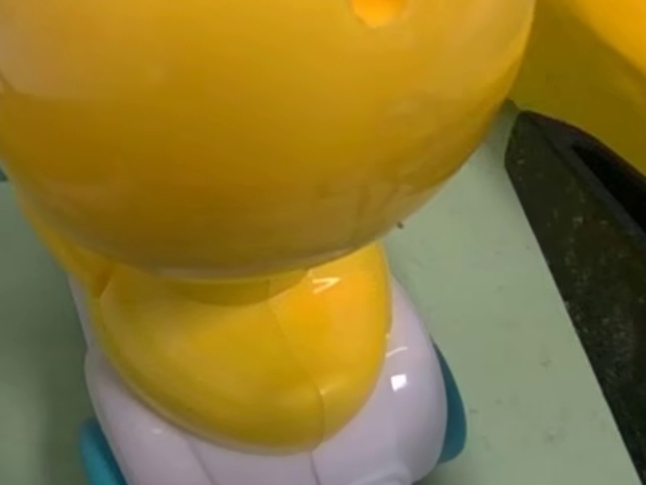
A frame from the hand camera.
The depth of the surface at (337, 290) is 11.1 centimeters.
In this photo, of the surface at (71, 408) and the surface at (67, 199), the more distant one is the surface at (71, 408).
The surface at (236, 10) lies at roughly 6.1 centimeters from the camera.
